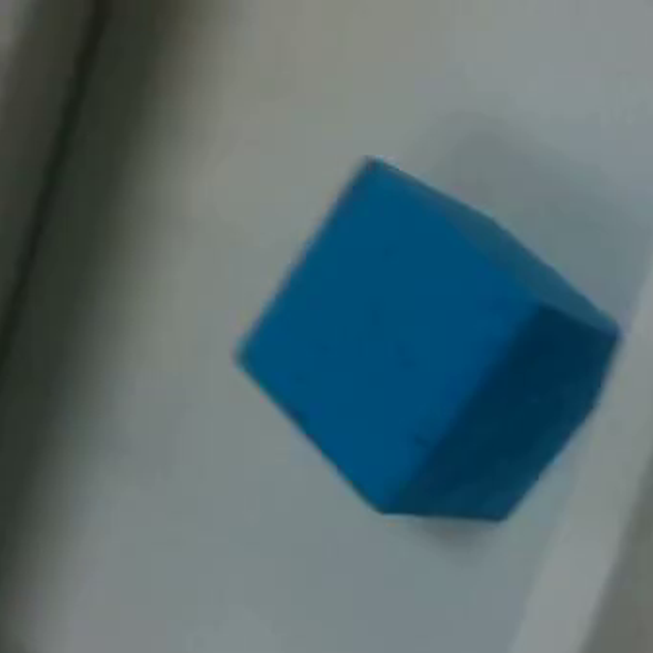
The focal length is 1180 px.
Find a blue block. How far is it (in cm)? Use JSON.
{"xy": [431, 353], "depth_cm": 21.2}
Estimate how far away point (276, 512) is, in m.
0.29
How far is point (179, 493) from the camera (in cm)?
31.2
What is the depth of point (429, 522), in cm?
26.3
